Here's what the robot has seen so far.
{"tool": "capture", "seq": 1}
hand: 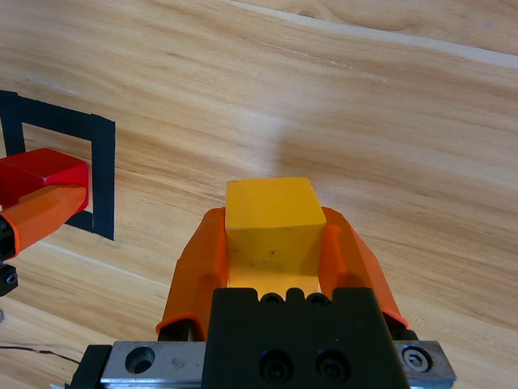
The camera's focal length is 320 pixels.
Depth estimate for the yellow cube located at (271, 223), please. 5 inches
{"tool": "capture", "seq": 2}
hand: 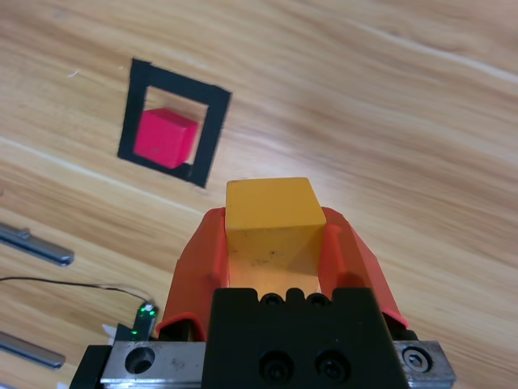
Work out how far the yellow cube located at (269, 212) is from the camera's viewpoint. 5 inches
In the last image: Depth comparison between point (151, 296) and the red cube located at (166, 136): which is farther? Point (151, 296)
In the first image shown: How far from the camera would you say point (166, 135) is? 9 inches
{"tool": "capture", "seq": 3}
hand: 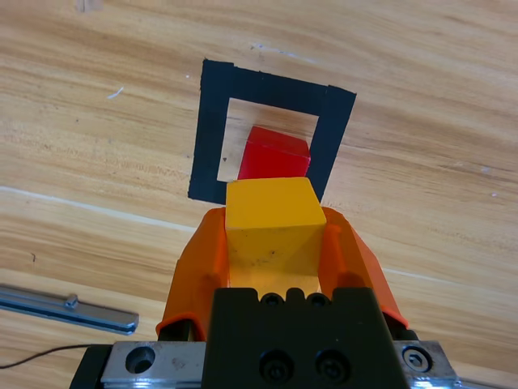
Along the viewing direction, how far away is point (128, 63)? 8 inches
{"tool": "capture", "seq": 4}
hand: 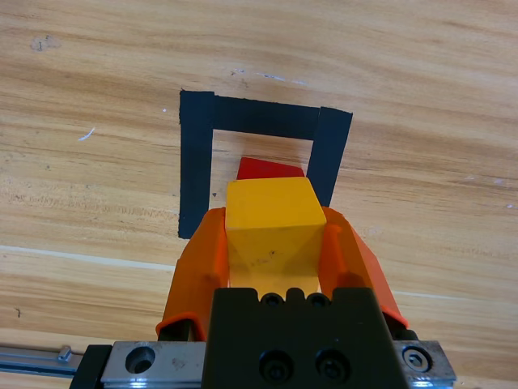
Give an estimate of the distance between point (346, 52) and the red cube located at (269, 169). 3 inches
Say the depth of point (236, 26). 7 inches
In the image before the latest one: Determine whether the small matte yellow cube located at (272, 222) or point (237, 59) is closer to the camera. The small matte yellow cube located at (272, 222)
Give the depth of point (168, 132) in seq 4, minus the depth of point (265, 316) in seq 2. 5 inches
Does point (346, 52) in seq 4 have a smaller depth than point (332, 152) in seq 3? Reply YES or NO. YES
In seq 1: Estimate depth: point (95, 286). 12 inches
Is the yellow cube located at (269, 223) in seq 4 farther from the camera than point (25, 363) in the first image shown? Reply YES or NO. NO
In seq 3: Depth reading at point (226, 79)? 8 inches
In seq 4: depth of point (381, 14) 6 inches
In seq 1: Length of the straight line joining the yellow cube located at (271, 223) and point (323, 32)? 4 inches
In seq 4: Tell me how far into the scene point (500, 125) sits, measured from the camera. 7 inches
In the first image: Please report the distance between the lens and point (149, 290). 11 inches
